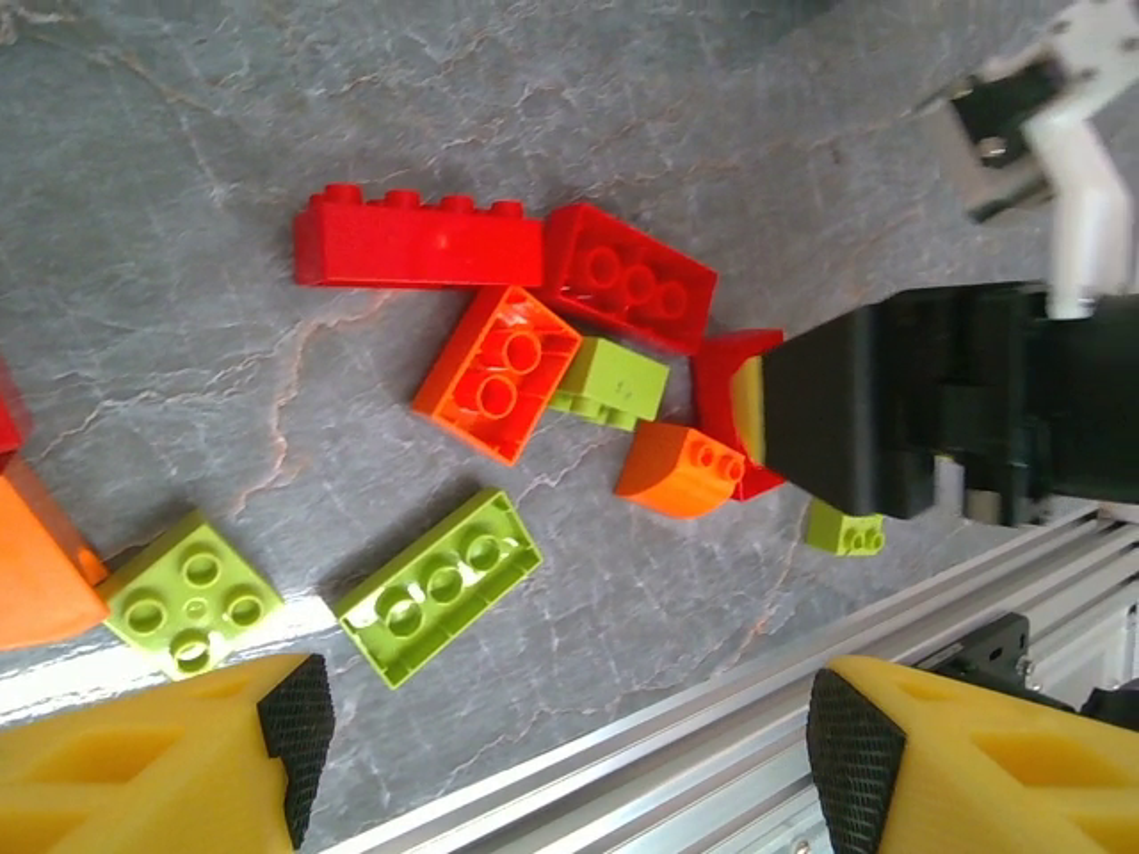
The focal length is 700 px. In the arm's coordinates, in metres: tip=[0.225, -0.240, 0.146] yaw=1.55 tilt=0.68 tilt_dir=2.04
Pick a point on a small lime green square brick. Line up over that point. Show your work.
Small lime green square brick: at (187, 596)
Spot straight below the gripper: (302, 494)
Offset right in the picture ≈ -0.035 m
Offset up in the picture ≈ -0.018 m
Picture right, in the arm's axes = (cos(yaw), sin(yaw)) = (cos(1.55), sin(1.55)) = (0.021, 1.000)
Picture up, in the arm's axes = (-sin(yaw), cos(yaw)) = (-1.000, 0.021)
Move = offset right × picture right + offset up × picture up = -0.035 × (0.021, 1.000) + (-0.018) × (-1.000, 0.021) = (0.017, -0.035) m
New position = tip + move = (0.225, -0.240) + (0.017, -0.035) = (0.242, -0.275) m
Length of the move = √(0.017² + (-0.035)²) = 0.039 m
Lined up already (within 0.02 m)? 0.039 ≥ 0.02, so no
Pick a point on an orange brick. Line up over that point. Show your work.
Orange brick: at (678, 472)
Spot straight below the gripper: (302, 494)
Offset right in the picture ≈ 0.121 m
Offset up in the picture ≈ -0.005 m (measured parallel to the ground, though from here the point appears above the landing spot)
Picture right, in the arm's axes = (cos(yaw), sin(yaw)) = (cos(1.55), sin(1.55)) = (0.021, 1.000)
Picture up, in the arm's axes = (-sin(yaw), cos(yaw)) = (-1.000, 0.021)
Move = offset right × picture right + offset up × picture up = 0.121 × (0.021, 1.000) + (-0.005) × (-1.000, 0.021) = (0.008, 0.121) m
New position = tip + move = (0.225, -0.240) + (0.008, 0.121) = (0.233, -0.119) m
Length of the move = √(0.008² + 0.121²) = 0.121 m
Lined up already (within 0.02 m)? 0.121 ≥ 0.02, so no
